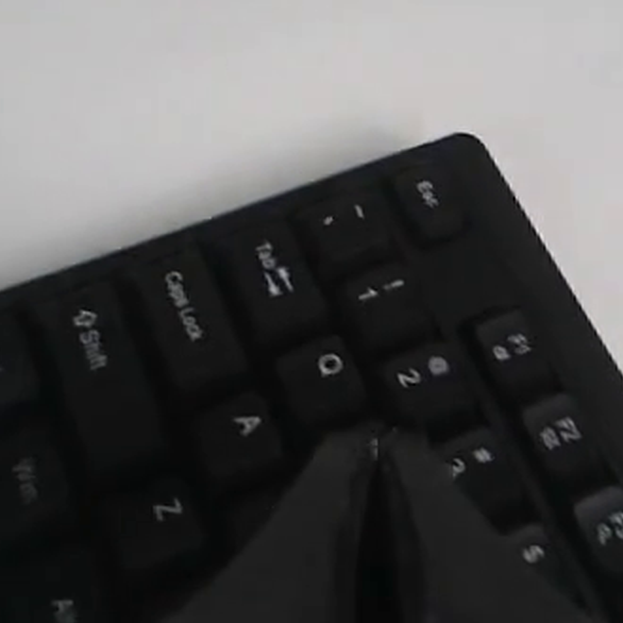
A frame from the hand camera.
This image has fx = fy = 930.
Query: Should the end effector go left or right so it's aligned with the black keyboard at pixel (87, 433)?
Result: left
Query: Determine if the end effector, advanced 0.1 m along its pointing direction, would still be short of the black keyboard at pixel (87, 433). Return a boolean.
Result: false
